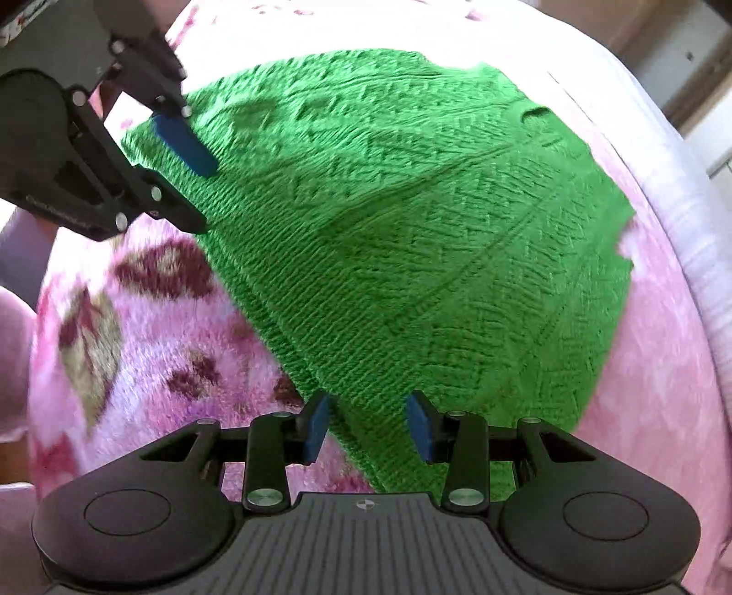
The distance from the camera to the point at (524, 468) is 73 mm.
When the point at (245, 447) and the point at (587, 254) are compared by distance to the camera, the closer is the point at (245, 447).
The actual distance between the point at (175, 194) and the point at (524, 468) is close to 200 mm.
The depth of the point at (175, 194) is 159 mm.
